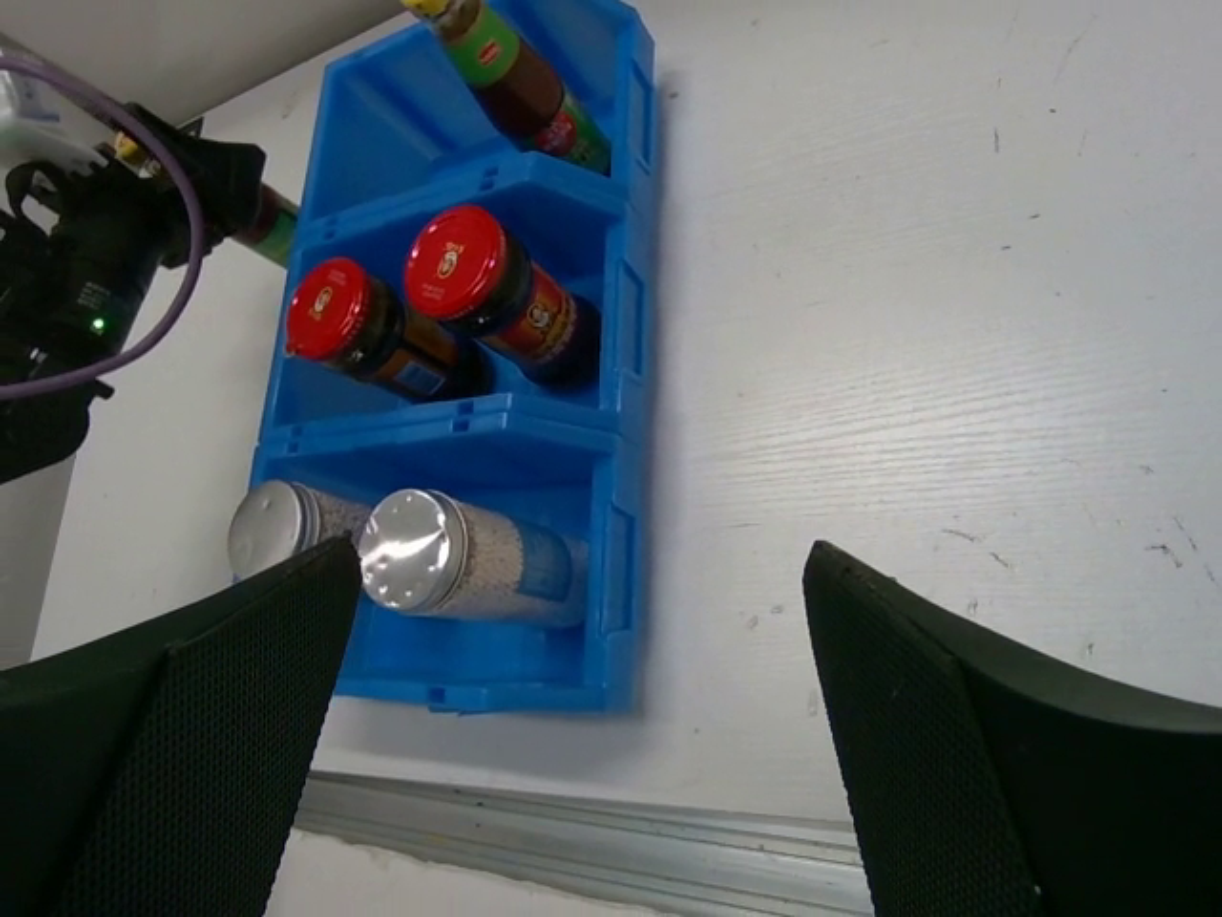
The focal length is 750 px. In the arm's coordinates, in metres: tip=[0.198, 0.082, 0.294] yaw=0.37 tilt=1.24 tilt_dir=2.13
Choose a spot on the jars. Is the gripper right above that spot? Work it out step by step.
Jars: pixel (461, 268)
Where the gripper would land: (859, 647)
Error right in the picture ≈ -0.164 m
Error up in the picture ≈ 0.193 m
Picture right, in the arm's axes = (cos(yaw), sin(yaw)) = (cos(0.37), sin(0.37)) = (0.932, 0.362)
Picture up, in the arm's axes = (-sin(yaw), cos(yaw)) = (-0.362, 0.932)
Move = error right × picture right + error up × picture up = -0.164 × (0.932, 0.362) + 0.193 × (-0.362, 0.932) = (-0.223, 0.121) m
New position = tip + move = (0.198, 0.082) + (-0.223, 0.121) = (-0.025, 0.203) m
Distance to move = √((-0.223)² + 0.121²) = 0.254 m
Lined up (within 0.02 m)? 0.254 ≥ 0.02, so no
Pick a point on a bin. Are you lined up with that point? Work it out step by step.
Bin: pixel (621, 480)
Where the gripper would land: (859, 647)
Error right in the picture ≈ -0.114 m
Error up in the picture ≈ 0.093 m
Picture right, in the arm's axes = (cos(yaw), sin(yaw)) = (cos(0.37), sin(0.37)) = (0.932, 0.362)
Picture up, in the arm's axes = (-sin(yaw), cos(yaw)) = (-0.362, 0.932)
Move = error right × picture right + error up × picture up = -0.114 × (0.932, 0.362) + 0.093 × (-0.362, 0.932) = (-0.140, 0.045) m
New position = tip + move = (0.198, 0.082) + (-0.140, 0.045) = (0.058, 0.127) m
Distance to move = √((-0.140)² + 0.045²) = 0.147 m
Lined up (within 0.02 m)? 0.147 ≥ 0.02, so no
